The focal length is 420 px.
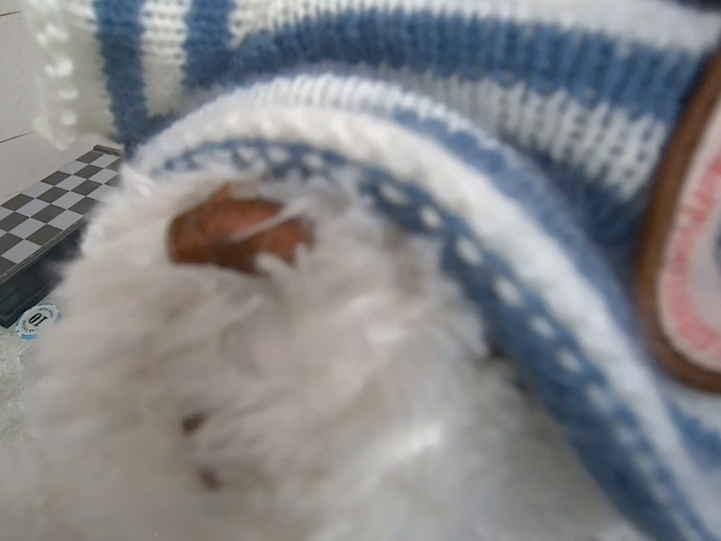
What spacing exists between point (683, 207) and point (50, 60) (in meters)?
0.084

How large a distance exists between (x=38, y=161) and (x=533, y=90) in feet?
2.041

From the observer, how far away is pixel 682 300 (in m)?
0.059

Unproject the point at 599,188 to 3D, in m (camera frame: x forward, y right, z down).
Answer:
(0.057, 0.027, -0.009)

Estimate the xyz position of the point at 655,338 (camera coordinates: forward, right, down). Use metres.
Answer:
(0.061, 0.034, 0.008)

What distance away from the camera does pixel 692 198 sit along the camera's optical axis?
0.056m

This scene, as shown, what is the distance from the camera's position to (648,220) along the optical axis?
0.058 meters

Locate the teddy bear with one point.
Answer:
(269, 419)

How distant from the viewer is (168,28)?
0.054 meters

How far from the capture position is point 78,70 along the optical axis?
0.054m

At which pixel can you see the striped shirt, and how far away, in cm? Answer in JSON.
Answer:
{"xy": [398, 62], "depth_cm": 5.4}

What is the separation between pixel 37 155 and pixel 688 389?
0.636 meters

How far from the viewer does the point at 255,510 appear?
51 mm

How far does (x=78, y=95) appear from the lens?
56mm

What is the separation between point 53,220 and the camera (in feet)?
1.249
